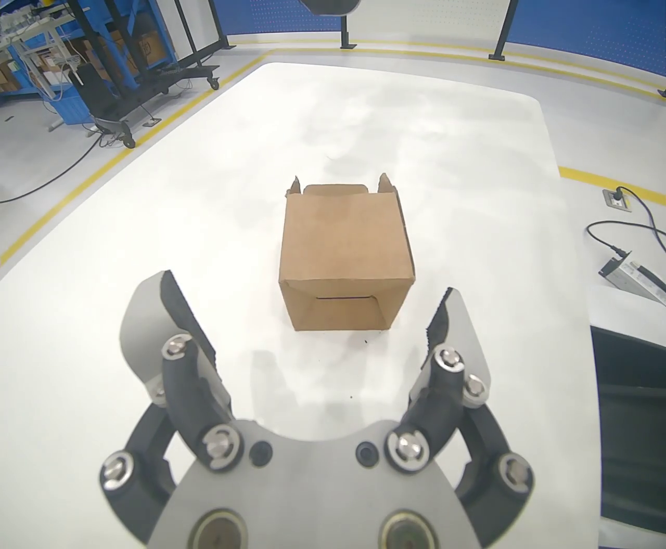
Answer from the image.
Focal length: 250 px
**Less than 3 m from the camera: is that where the surface at (47, 203) is?**
Yes.

**Is it the case that the surface at (231, 134) is closer to the camera than the surface at (366, 21)?**
Yes.

**How far does the camera sit from the surface at (116, 311) (m)? Just the number.**
0.23

**Of the surface at (573, 464) and the surface at (347, 42), which one is farther from the camera?**
surface at (347, 42)

**Quick one: depth of the surface at (220, 12) (m)? Just the number.**
2.63

**need distance the surface at (220, 12) to the surface at (231, 134)
Give it in m. Just the number.**
3.74

**Work out how far the surface at (573, 464) is from the surface at (347, 42). Give it in m. Just the number.**
3.43

